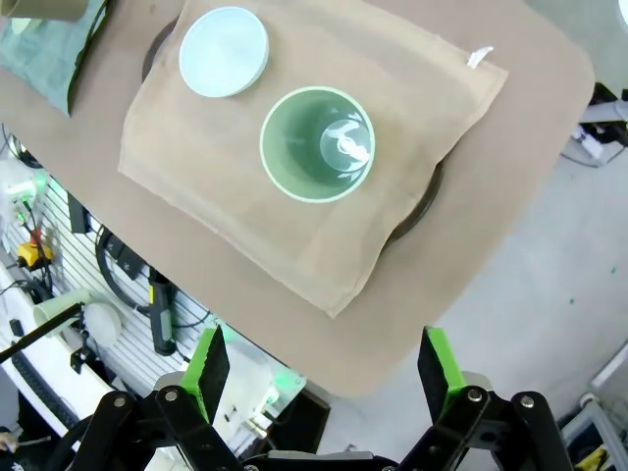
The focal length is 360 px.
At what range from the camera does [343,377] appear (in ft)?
1.632

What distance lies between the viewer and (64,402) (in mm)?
890

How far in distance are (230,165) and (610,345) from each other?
1.767m

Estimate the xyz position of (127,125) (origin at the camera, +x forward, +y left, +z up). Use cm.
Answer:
(44.2, 27.1, 17.5)

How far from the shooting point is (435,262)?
1.381 ft

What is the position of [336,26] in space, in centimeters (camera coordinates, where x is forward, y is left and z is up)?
(35.8, -2.3, 25.5)

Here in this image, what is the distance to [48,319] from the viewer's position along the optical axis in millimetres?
637

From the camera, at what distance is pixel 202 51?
36.1 centimetres

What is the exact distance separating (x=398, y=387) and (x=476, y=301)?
0.535 meters

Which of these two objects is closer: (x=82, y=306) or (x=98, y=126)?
(x=98, y=126)

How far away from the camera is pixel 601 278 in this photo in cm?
116.4

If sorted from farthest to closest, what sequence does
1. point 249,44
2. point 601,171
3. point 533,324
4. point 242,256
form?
point 533,324, point 601,171, point 242,256, point 249,44

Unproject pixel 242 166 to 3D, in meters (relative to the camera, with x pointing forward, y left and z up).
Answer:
(0.439, 0.093, 0.103)

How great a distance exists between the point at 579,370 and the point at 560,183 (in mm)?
890

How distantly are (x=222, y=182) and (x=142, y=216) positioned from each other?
16.5 centimetres

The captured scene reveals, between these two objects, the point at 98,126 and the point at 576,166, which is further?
the point at 576,166

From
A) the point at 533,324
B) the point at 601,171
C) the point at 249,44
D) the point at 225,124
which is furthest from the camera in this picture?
the point at 533,324

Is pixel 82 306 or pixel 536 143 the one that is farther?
pixel 82 306

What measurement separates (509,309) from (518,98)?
3.969 ft

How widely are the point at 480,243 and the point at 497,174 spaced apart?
0.087 m

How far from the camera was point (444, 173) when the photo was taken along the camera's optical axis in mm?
387

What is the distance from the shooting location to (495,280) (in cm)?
130.6

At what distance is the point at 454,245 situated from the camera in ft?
1.342
